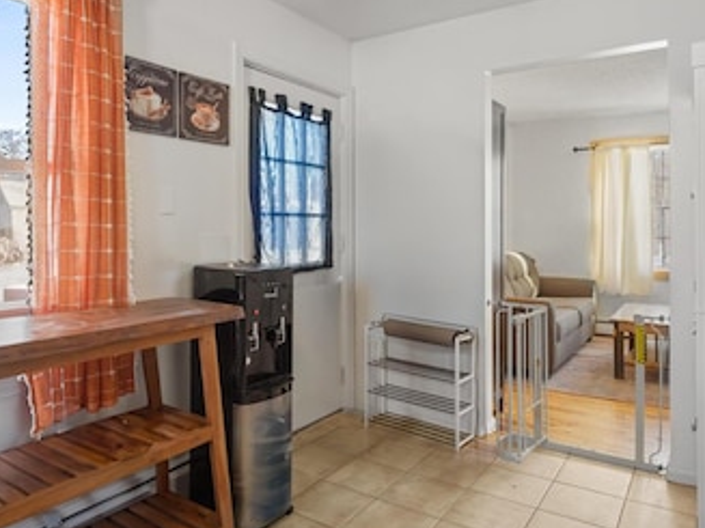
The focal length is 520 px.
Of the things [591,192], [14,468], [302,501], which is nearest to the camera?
[14,468]

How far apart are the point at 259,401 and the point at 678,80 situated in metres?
2.54

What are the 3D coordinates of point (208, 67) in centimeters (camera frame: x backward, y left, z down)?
(-253, 73, -100)

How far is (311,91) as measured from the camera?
333 centimetres

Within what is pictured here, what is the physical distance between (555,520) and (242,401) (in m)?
1.47

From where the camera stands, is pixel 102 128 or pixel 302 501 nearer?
pixel 102 128

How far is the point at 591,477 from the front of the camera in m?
2.87

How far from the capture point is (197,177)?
2.52 m

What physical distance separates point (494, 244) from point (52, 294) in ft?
8.26

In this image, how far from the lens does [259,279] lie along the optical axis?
2313 mm

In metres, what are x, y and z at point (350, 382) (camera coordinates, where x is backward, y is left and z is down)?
(-3.77, 0.03, 0.81)

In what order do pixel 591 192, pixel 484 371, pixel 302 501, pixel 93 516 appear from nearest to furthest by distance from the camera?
pixel 93 516 < pixel 302 501 < pixel 484 371 < pixel 591 192

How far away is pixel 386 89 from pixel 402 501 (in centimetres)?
250

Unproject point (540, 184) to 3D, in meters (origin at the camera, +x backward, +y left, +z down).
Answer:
(-6.65, -2.36, -1.05)

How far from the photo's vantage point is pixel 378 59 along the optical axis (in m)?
3.53

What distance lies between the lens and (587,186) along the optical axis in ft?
20.8

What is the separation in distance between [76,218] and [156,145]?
57cm

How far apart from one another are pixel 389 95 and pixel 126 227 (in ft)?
6.89

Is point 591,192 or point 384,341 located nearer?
point 384,341

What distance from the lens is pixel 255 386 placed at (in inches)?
90.9

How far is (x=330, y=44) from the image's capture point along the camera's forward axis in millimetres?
3432

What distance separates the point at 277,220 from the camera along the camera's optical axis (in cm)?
309
